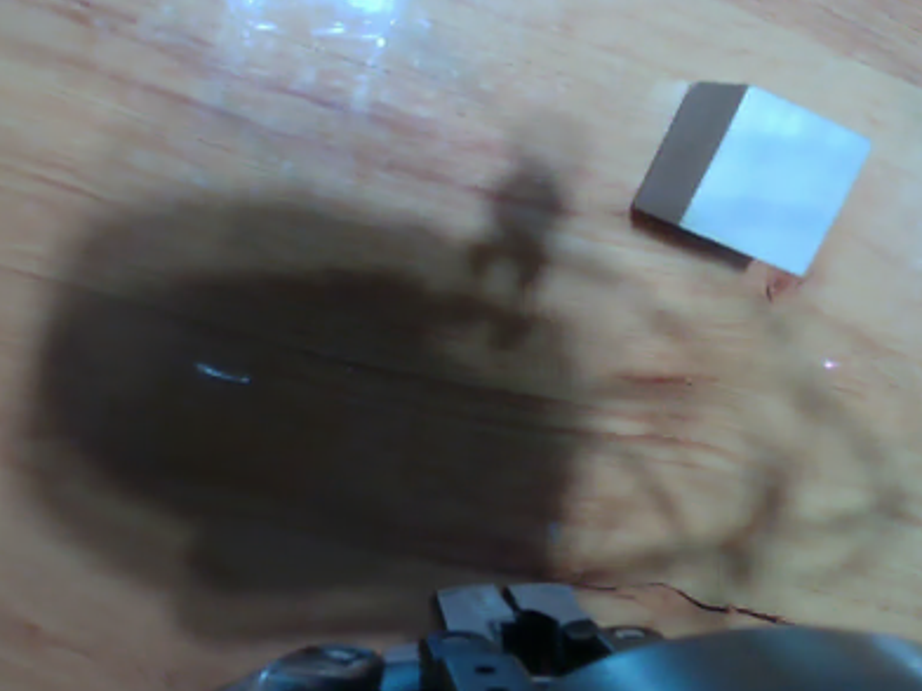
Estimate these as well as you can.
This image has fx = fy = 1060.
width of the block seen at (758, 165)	2.5 inches
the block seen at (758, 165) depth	14.0 inches
